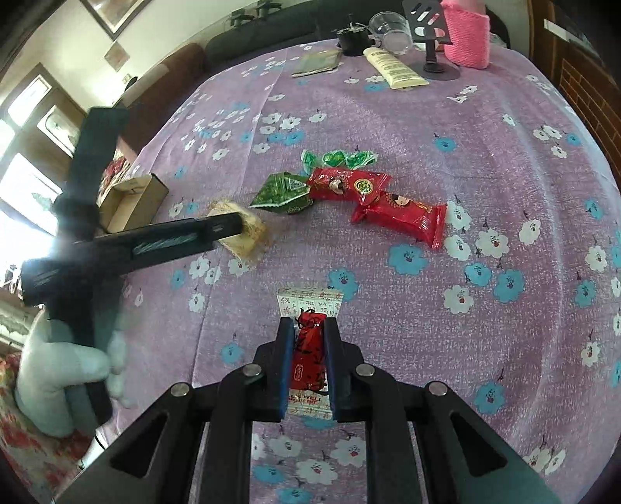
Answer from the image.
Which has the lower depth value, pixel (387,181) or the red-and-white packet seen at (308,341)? The red-and-white packet seen at (308,341), it seems.
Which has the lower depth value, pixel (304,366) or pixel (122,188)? Pixel (304,366), it seems.
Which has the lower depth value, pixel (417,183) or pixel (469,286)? Pixel (469,286), it seems.
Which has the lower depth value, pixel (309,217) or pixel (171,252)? Pixel (171,252), it seems.
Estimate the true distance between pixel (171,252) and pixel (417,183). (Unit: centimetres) Best guess: 17.6 cm.
